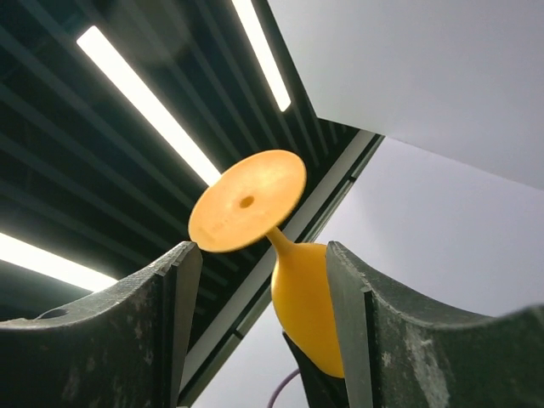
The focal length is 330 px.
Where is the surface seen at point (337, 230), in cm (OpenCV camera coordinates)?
(19.2, 7.4, 101.6)

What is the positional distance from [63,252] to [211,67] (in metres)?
1.455

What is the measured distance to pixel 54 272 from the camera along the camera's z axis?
177.2 cm

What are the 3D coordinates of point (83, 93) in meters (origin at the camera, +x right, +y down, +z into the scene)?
(-0.984, -0.580, 1.699)

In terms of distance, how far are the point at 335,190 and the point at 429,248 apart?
101.72 inches

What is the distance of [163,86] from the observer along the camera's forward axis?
6.535 ft

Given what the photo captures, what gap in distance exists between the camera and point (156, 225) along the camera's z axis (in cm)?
232.1

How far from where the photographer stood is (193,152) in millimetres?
2055

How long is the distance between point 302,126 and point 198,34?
132.0 cm

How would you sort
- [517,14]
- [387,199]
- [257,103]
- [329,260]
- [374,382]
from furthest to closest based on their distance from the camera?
[257,103] > [387,199] > [517,14] > [329,260] > [374,382]

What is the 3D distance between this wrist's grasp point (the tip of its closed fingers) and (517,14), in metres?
0.659

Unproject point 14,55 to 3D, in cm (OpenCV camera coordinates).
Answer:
(-115.3, -66.7, 145.8)

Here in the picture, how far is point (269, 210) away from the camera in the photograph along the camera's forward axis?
6.58 inches

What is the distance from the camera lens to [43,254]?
170.4 centimetres

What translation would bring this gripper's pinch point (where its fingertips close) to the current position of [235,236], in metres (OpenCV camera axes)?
(-0.014, -0.004, 0.018)

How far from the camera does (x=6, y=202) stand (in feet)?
5.370

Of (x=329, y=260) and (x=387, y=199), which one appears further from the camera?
(x=387, y=199)

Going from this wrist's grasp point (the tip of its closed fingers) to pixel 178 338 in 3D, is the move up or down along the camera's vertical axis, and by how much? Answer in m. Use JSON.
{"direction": "down", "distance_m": 0.026}

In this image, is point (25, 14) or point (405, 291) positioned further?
point (25, 14)

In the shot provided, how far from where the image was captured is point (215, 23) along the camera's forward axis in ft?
6.888

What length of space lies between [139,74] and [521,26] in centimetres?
181.5

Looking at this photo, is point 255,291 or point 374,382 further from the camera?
point 255,291

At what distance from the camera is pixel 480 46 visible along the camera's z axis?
624 mm

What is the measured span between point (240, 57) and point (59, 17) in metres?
1.128

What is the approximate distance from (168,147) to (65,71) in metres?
0.688

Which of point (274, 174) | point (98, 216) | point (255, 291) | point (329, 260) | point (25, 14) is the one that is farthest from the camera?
point (255, 291)

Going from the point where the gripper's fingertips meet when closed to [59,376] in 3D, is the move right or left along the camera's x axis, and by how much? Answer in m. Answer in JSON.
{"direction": "left", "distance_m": 0.031}
